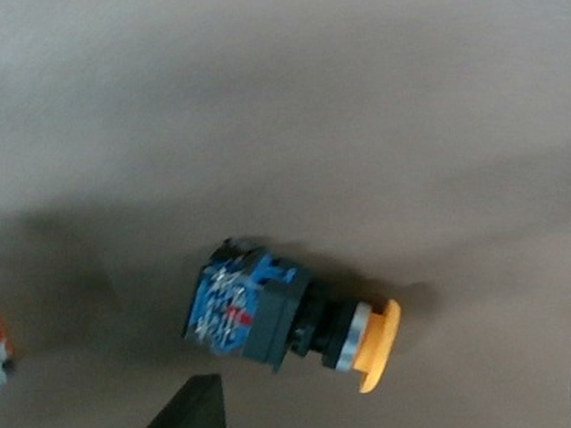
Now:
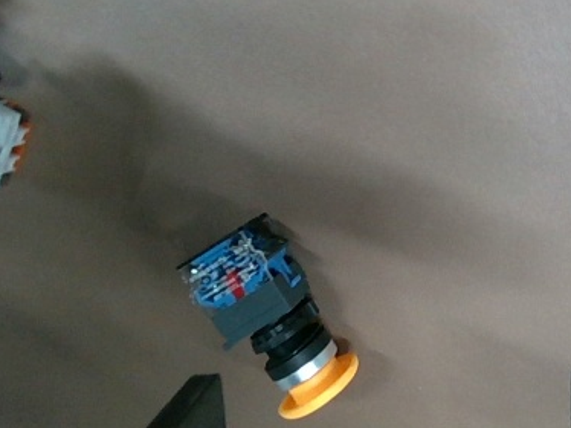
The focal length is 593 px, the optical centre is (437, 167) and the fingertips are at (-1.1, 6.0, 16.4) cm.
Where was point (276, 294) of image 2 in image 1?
[274, 298]
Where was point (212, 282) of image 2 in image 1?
[219, 326]
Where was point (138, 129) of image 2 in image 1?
[73, 249]
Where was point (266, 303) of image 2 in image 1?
[274, 312]
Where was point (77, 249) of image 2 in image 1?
[112, 378]
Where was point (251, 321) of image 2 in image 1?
[275, 335]
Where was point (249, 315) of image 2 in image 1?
[269, 331]
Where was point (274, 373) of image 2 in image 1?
[330, 363]
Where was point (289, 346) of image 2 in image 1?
[323, 333]
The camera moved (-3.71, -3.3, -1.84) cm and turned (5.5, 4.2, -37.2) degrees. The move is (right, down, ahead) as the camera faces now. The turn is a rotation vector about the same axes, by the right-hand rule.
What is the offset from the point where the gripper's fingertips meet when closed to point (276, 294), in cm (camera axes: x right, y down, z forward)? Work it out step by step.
Match in image 1: (274, 298)
Lens distortion: small
Without the rotation = (274, 298) rotated by (-5.5, -4.2, 37.2) degrees = (159, 213)
Parallax in x = 159 - 276 = -117 px
Pixels from centre = 159 - 437 = -278 px
Depth = (focal length · move right - pixels from centre · move ahead) / parallax = (593 · (-3.71) - (-278) · (-1.84)) / (-117) = (-2200.03 - 511.52) / (-117) = -2711.55 / (-117) = 23.2 cm
Right of the camera = (x - centre x) · depth / focal length = (276 - 437) · 23.2 / 593 = -6.3 cm
Down from the camera = (y - centre y) · depth / focal length = (294 - 167) · 23.2 / 593 = 5.0 cm
From the fingertips = (right, down, depth) - fingertips = (-6.3, 5.0, 23.2) - (-1.1, 6.0, 16.4) = (-5.2, -1.0, 6.8) cm
Between the fingers? no
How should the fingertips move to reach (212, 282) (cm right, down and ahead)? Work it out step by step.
Match in image 1: (219, 326)
Lens distortion: small
Without the rotation = (219, 326) rotated by (-5.5, -4.2, 37.2) degrees = (93, 202)
Parallax in x = 93 - 212 = -119 px
Pixels from centre = 93 - 437 = -344 px
Depth = (focal length · move right - pixels from centre · move ahead) / parallax = (593 · (-3.71) - (-344) · (-1.84)) / (-119) = (-2200.03 - 632.96) / (-119) = -2832.99 / (-119) = 23.8 cm
Right of the camera = (x - centre x) · depth / focal length = (212 - 437) · 23.8 / 593 = -9.0 cm
Down from the camera = (y - centre y) · depth / focal length = (282 - 167) · 23.8 / 593 = 4.6 cm
From the fingertips = (right, down, depth) - fingertips = (-9.0, 4.6, 23.8) - (-1.1, 6.0, 16.4) = (-7.9, -1.4, 7.4) cm
Between the fingers? no
